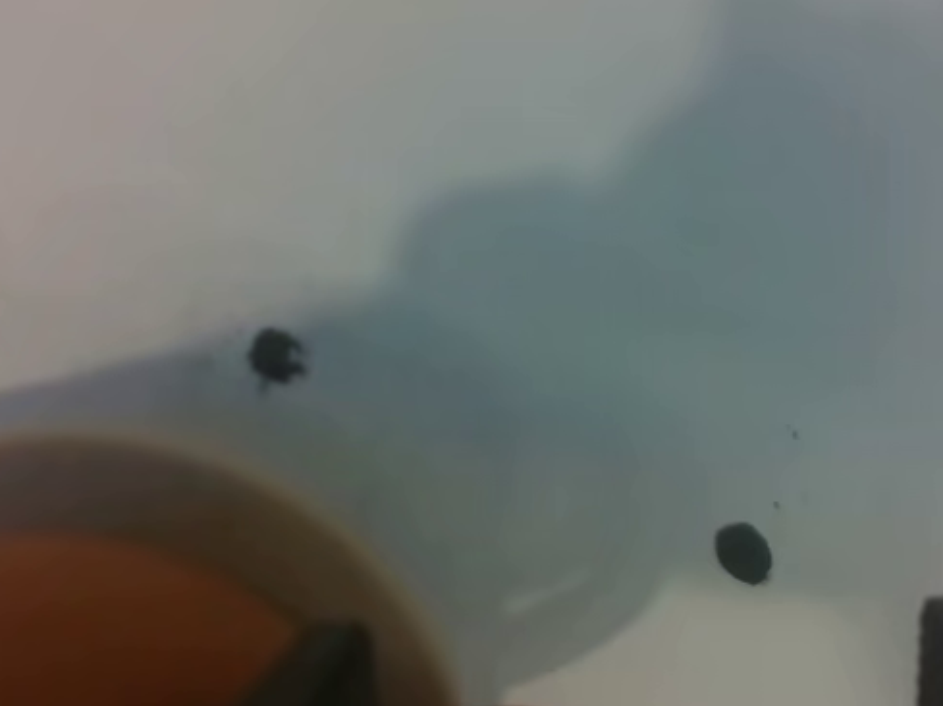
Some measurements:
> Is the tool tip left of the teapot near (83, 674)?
no
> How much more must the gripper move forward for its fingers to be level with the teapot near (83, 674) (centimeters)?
2.4 centimeters along the approach axis.
